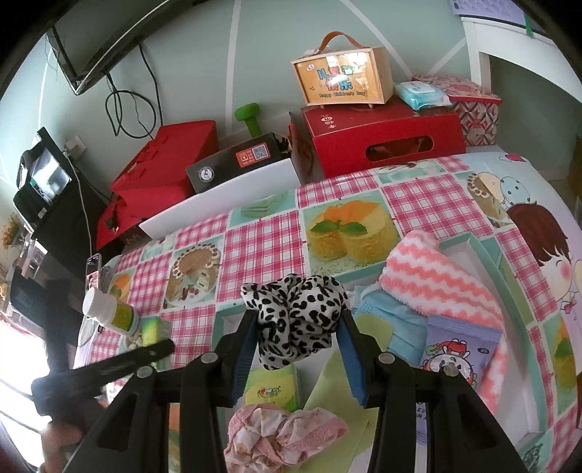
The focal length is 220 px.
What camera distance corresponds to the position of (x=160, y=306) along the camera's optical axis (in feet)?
1.046

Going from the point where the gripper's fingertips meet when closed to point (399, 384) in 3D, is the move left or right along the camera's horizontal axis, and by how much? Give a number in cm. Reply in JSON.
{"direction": "right", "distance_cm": 3.4}

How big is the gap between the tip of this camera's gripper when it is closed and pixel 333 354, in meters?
0.069

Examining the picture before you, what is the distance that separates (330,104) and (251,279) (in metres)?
0.488

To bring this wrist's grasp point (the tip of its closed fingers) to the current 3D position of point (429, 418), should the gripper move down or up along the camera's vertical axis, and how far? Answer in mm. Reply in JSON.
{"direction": "down", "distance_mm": 24}

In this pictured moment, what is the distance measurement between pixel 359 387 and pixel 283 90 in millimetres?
679

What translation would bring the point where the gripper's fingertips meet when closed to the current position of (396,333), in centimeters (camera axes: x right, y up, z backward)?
(8.4, -2.9, -3.8)

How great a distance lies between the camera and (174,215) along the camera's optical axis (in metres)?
0.447

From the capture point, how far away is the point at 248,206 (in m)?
0.374

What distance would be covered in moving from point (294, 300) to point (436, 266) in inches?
5.30

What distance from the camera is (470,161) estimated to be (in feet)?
0.894

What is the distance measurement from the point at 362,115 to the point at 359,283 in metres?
0.371

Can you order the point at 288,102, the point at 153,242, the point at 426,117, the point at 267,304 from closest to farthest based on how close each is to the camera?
1. the point at 267,304
2. the point at 426,117
3. the point at 153,242
4. the point at 288,102

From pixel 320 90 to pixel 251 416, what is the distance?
23.45 inches

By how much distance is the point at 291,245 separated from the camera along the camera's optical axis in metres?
0.295

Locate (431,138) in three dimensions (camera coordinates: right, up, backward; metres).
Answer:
(0.282, 0.243, -0.349)

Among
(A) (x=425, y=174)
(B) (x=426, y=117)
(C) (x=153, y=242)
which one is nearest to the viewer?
(A) (x=425, y=174)

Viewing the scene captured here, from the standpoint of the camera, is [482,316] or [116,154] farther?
[116,154]

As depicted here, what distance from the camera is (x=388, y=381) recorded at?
2.48 inches

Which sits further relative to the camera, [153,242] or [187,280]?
[153,242]

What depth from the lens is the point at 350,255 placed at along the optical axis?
0.257 meters

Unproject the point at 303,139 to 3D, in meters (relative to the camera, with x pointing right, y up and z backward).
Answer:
(0.021, 0.310, -0.534)

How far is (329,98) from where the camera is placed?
432mm

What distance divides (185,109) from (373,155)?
56.6 centimetres

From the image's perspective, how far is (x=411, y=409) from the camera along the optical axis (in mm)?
48

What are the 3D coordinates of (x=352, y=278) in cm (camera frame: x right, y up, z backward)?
(5.6, -2.2, -21.4)
